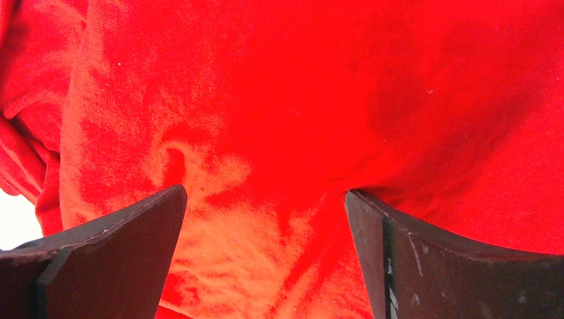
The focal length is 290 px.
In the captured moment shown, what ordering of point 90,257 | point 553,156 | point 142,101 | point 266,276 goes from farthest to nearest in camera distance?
point 266,276, point 142,101, point 553,156, point 90,257

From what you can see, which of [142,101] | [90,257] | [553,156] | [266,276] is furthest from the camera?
[266,276]

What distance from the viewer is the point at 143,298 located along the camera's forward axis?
104mm

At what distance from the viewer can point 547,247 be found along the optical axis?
12.2 centimetres

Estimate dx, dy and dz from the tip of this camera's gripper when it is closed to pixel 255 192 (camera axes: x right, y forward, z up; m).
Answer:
(-0.007, 0.009, -0.001)

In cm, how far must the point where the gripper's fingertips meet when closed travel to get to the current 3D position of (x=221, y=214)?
4.1

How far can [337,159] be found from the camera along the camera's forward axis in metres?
0.139

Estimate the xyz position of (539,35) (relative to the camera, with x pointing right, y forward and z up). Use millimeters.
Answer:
(91, 98, 43)

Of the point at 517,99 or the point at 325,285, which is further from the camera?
the point at 325,285

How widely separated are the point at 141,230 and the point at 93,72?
4.39 inches

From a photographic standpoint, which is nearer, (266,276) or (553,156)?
(553,156)

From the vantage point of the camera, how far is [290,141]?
0.466 feet

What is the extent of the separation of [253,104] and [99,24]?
0.095m

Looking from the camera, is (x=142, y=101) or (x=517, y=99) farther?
(x=142, y=101)

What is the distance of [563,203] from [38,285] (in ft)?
0.572

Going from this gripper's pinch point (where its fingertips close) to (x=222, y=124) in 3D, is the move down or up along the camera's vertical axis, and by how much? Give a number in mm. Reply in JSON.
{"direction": "up", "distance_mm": 36}

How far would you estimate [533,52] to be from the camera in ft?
0.333

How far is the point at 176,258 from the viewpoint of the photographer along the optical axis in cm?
20.1

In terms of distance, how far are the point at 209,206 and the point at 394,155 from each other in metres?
0.109

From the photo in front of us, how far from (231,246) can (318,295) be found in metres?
0.063

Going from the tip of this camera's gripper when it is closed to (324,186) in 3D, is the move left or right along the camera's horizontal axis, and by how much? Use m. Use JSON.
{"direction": "right", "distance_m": 0.029}

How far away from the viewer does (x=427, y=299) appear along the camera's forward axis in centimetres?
7.3

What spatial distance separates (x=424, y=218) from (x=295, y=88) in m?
0.089

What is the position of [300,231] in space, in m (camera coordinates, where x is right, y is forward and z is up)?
(0.012, 0.163, -0.042)

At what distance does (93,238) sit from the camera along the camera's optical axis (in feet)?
0.261

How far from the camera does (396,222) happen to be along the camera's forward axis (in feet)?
0.308

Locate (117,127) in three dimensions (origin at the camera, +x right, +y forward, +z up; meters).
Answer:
(-0.098, 0.172, 0.018)
